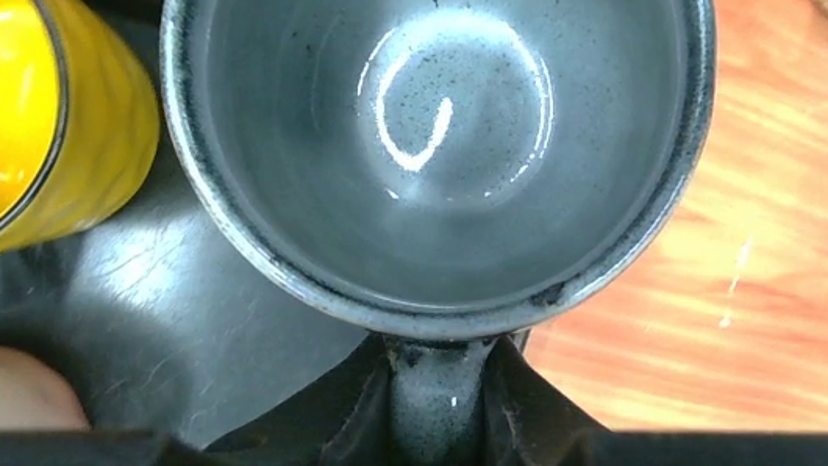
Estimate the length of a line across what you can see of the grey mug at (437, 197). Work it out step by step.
True size ≈ 7.4 cm
Endpoints: (200, 197), (678, 197)
Apparent size = 678 − 200 = 478 px
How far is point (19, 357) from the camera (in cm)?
21.3
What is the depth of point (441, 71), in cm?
13.0
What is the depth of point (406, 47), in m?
0.129
